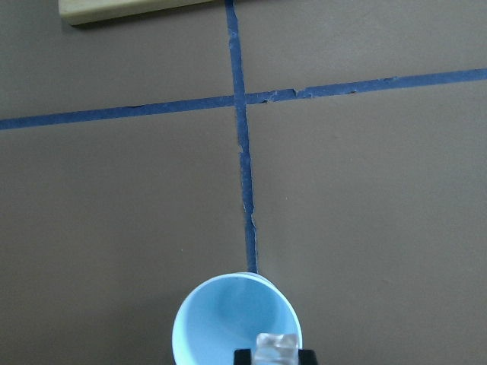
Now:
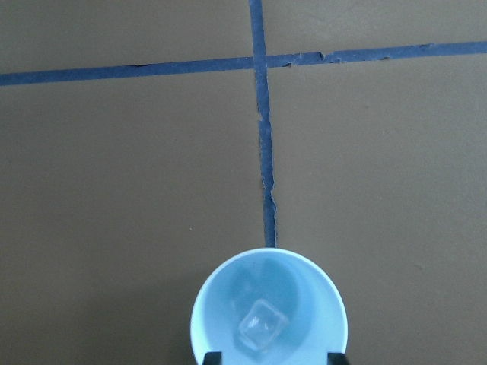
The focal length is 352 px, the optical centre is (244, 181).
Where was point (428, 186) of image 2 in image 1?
[393, 208]
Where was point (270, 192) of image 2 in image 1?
[251, 216]
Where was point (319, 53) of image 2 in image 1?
[292, 90]
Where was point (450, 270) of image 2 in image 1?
[414, 284]
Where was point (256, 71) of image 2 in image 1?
[236, 108]
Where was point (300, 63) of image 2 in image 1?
[276, 99]
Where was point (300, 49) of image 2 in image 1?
[275, 87]
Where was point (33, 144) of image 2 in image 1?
[45, 179]
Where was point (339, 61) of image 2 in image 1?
[311, 96]
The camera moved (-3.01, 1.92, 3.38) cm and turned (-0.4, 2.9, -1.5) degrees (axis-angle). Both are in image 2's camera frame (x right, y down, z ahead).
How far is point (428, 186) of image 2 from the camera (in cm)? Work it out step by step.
Same point in image 1: (393, 208)
Lens distortion: small
With the camera's turn undone = (393, 208) rotated by (0.4, -2.9, 1.5) degrees = (372, 209)
Shift in x = 372 - 428 = -56 px
Pixels from centre = 372 - 244 = 128 px
Depth = (focal length × move right - pixels from centre × move ahead) / shift = (352 × (-3.01) - 128 × 3.38) / (-56) = (-1059.52 - 432.64) / (-56) = -1492.16 / (-56) = 26.6 cm
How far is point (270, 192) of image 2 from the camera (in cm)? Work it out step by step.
Same point in image 1: (251, 216)
Lens distortion: small
With the camera's turn undone = (251, 216) rotated by (0.4, -2.9, 1.5) degrees = (232, 213)
Shift in x = 232 - 270 = -38 px
Pixels from centre = 232 - 244 = -12 px
Depth = (focal length × move right - pixels from centre × move ahead) / shift = (352 × (-3.01) - (-12) × 3.38) / (-38) = (-1059.52 - (-40.56)) / (-38) = -1018.96 / (-38) = 26.8 cm
